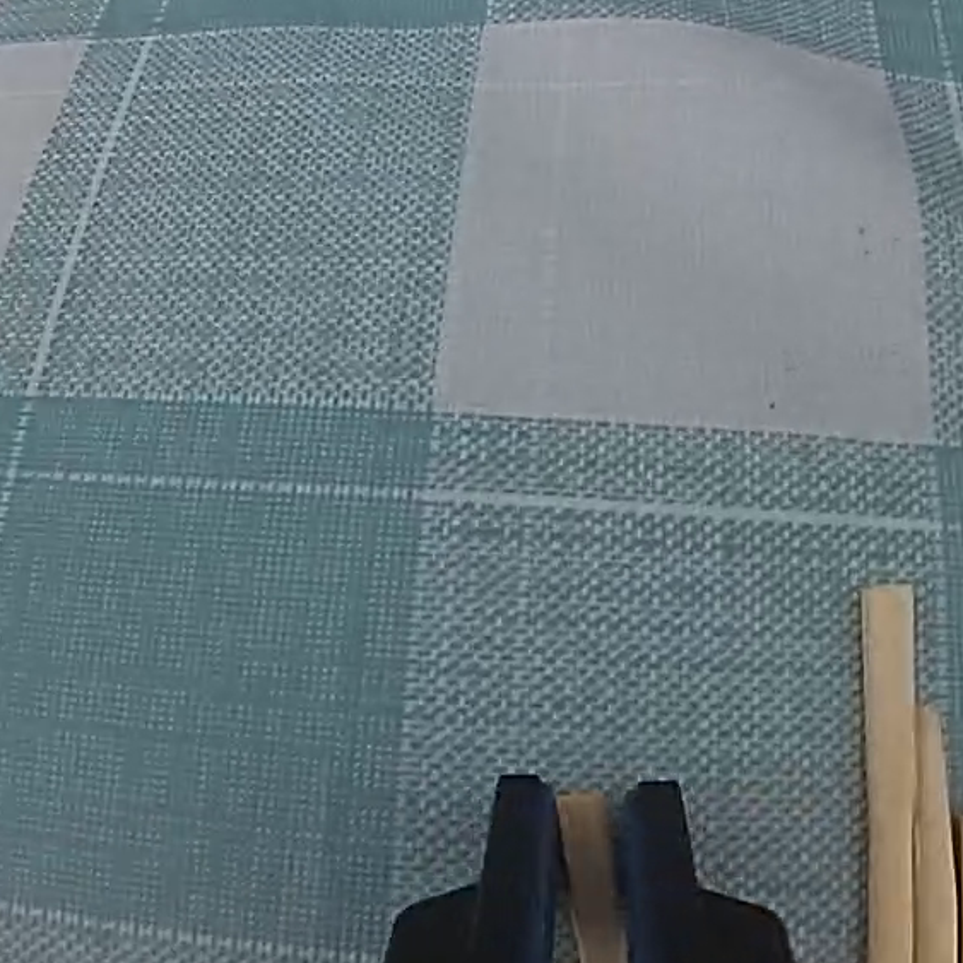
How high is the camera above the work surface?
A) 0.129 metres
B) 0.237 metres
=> A
